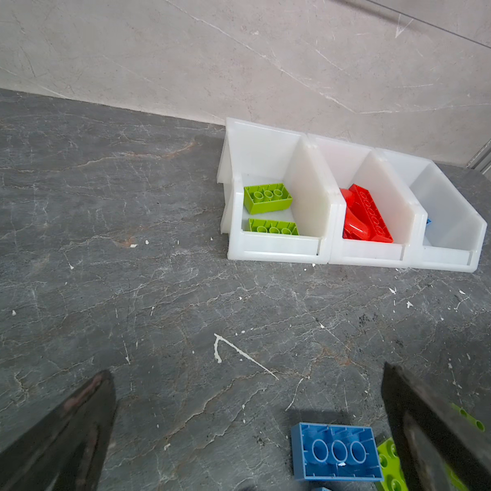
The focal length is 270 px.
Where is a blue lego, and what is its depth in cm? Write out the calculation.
Pixel: (333, 451)
Edge pixels: (292, 451), (377, 452)
Size in the image = sqrt((377 - 292)^2 + (452 - 451)^2) = 85 px
True size ≈ 6.9 cm
Depth = focal length * true size / size in the image = 270 * 6.9 / 85 = 21.9 cm
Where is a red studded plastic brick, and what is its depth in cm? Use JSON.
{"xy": [363, 208], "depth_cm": 38.0}
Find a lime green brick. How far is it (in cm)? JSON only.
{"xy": [265, 198], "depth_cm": 37.2}
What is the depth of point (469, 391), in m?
0.298
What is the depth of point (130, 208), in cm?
32.9
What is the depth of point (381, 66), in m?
0.528
